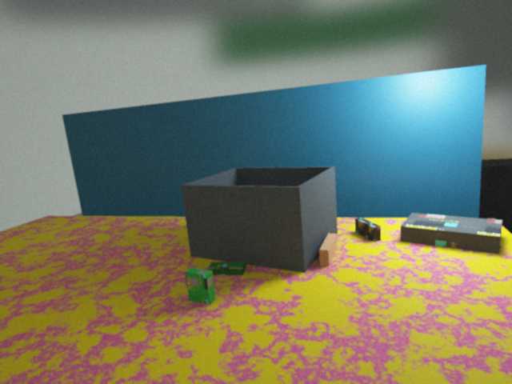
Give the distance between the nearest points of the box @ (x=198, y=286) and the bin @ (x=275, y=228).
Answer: ~7.2 inches
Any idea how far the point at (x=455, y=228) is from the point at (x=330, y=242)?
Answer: ~13.4 inches
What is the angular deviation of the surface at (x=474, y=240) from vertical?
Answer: ~0°
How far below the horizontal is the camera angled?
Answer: ~12°
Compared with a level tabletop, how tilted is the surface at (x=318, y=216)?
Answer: ~90°
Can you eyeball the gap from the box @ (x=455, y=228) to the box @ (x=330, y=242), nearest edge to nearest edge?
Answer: ~7.3 inches
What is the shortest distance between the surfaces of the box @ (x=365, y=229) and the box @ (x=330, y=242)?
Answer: ~4.5 inches
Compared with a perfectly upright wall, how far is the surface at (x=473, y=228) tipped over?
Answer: ~90°
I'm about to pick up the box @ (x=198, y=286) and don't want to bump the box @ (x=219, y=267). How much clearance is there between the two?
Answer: ~4.1 inches
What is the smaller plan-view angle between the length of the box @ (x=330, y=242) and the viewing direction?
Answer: ~23°
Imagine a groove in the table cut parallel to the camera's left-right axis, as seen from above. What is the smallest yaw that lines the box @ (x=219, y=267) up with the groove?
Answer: ~10°
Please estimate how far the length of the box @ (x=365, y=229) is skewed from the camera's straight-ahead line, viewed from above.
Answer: ~15°
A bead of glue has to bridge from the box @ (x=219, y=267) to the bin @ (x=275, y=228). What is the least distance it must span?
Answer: ~0.7 inches
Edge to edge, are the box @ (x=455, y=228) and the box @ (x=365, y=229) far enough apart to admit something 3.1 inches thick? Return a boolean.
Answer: false
